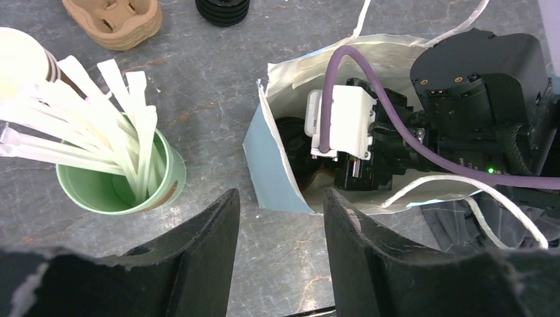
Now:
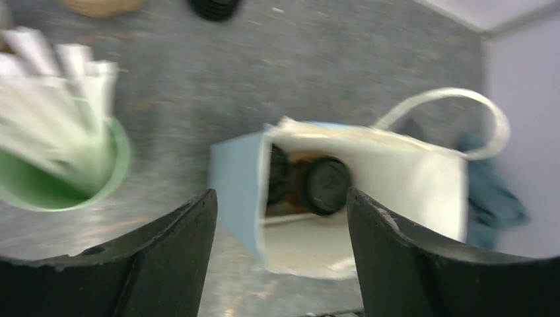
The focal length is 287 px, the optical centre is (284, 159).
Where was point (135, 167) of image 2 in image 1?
[187, 174]
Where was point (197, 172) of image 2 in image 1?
[243, 169]
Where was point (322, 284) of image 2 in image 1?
hidden
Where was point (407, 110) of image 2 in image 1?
hidden
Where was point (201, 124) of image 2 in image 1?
[237, 123]
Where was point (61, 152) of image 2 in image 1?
[118, 164]
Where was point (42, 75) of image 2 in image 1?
[87, 94]
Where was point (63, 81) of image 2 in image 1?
[104, 95]
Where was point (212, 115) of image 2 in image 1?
[246, 113]
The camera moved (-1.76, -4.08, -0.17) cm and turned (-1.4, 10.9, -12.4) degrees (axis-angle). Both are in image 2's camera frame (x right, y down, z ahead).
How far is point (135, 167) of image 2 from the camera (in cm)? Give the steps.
Same point in image 1: (187, 174)
Lens distortion: small
With the camera's turn undone = (187, 174) rotated by (1.4, -10.9, 12.4) degrees = (121, 139)
Disparity in y = 139 − 167 = -28 px
Pixels from centre = 139 − 159 = -20 px
Depth = (focal length × move down − pixels from centre × move ahead) ÷ disparity = (287 × (-4.08) − (-20) × (-0.17)) ÷ (-28) = (-1170.96 − 3.4) ÷ (-28) = -1174.36 ÷ (-28) = 41.9 cm
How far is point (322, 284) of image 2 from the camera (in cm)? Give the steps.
Same point in image 1: hidden, so can't triangulate
Estimated depth ≈ 53.4 cm
